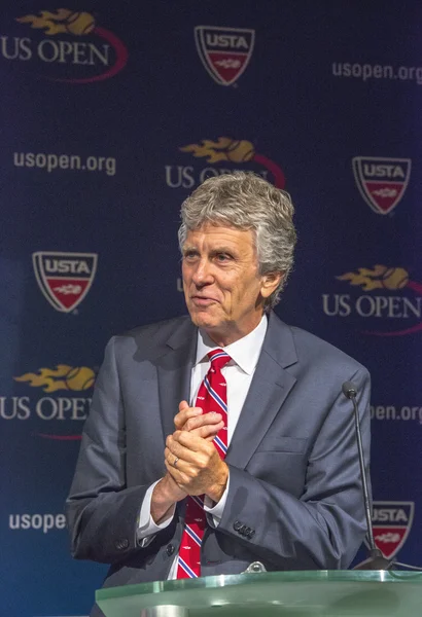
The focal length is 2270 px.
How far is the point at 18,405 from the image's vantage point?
7703 mm

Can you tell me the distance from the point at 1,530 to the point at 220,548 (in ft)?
7.62

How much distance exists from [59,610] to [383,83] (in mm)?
2367

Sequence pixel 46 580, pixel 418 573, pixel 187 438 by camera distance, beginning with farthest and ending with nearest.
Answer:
pixel 46 580, pixel 187 438, pixel 418 573

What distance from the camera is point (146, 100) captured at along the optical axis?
26.7ft

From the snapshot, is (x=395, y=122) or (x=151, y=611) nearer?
(x=151, y=611)

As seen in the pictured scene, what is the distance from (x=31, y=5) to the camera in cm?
798

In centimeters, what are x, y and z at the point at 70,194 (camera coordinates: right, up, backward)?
(-49, 40, -793)

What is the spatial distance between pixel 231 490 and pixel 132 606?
1.70 metres

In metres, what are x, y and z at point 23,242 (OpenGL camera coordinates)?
(-0.65, 0.23, -7.81)

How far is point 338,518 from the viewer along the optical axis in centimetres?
556

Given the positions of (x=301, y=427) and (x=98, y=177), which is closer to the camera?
(x=301, y=427)

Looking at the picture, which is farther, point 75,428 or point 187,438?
point 75,428

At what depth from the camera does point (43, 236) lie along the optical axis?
25.8ft

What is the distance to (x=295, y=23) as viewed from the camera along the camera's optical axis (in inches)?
332

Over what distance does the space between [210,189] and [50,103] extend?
2353 millimetres

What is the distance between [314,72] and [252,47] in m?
0.26

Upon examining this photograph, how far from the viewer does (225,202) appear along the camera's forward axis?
566 cm

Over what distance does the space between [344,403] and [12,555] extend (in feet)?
6.92

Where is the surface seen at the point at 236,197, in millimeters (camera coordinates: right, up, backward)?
(63, 276, -5676)

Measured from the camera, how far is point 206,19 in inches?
327

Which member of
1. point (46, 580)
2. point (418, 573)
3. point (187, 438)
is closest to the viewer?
point (418, 573)

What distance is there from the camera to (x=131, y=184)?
26.4 ft
